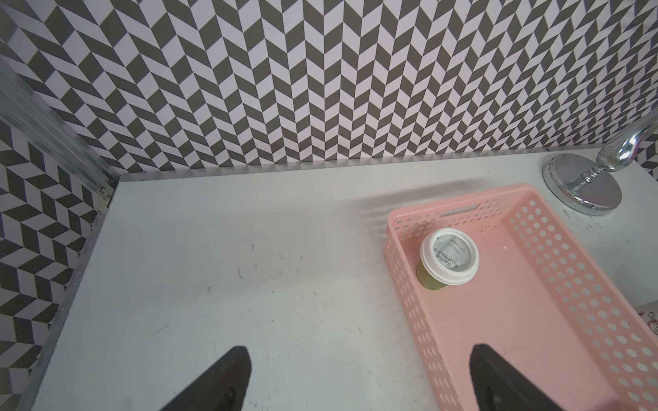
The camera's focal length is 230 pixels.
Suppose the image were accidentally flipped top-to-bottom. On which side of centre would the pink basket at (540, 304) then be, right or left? right
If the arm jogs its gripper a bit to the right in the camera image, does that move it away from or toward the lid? toward
